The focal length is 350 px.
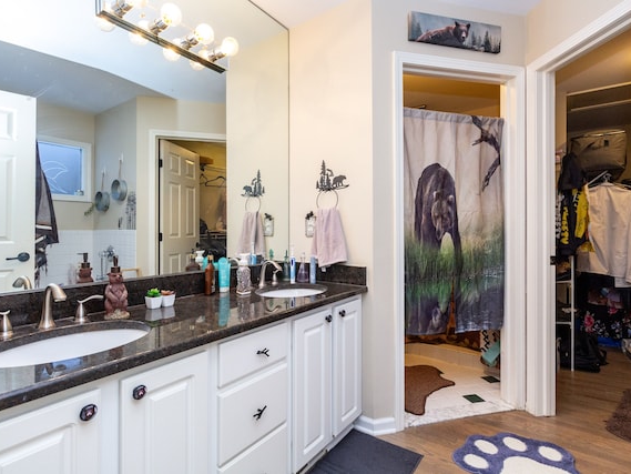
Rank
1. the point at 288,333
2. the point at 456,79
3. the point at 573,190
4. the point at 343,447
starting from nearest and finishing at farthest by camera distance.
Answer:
the point at 288,333 → the point at 343,447 → the point at 456,79 → the point at 573,190

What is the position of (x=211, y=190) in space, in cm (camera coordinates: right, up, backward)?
(-60, 27, -199)

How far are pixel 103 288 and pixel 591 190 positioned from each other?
147 inches

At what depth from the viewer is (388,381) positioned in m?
2.03

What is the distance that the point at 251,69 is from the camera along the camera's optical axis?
7.45 ft

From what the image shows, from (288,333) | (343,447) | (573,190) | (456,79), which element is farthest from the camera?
(573,190)

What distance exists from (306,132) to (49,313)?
5.58 feet

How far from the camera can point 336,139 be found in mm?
2143

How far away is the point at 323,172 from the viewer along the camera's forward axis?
7.27ft

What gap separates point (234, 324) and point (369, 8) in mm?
1887

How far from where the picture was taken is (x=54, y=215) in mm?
1358

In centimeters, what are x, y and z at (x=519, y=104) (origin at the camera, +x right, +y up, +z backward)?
(130, 84, -221)

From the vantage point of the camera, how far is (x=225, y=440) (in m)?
1.21

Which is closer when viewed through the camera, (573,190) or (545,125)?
(545,125)

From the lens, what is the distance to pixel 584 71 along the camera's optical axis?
2.68 metres

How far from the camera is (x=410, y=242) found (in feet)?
7.08

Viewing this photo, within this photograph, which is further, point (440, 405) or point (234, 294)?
point (440, 405)

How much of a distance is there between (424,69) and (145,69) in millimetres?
1555

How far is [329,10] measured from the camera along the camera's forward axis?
2.19 m

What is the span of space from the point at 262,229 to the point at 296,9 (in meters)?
1.43

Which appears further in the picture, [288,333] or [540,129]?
[540,129]

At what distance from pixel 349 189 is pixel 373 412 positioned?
1.31m

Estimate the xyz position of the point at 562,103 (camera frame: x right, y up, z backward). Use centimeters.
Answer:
(209, 112, -293)
